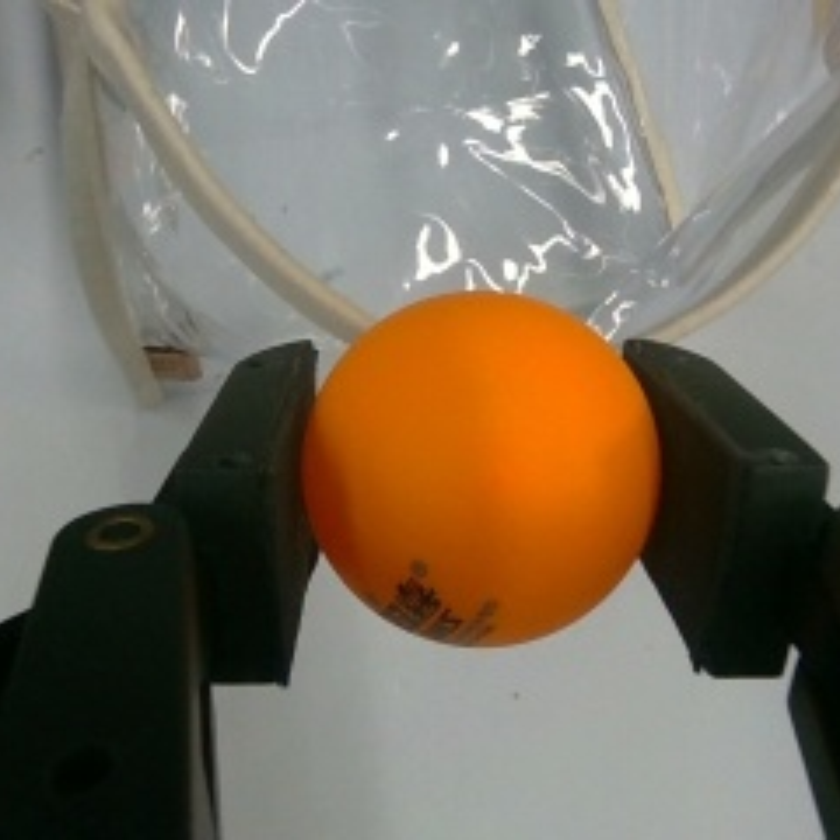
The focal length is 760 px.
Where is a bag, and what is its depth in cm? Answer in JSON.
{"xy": [348, 159], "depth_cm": 33.7}
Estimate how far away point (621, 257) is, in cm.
33.7
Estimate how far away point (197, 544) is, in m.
0.077
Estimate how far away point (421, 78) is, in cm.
34.3
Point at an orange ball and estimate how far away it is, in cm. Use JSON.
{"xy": [481, 446], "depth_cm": 8.1}
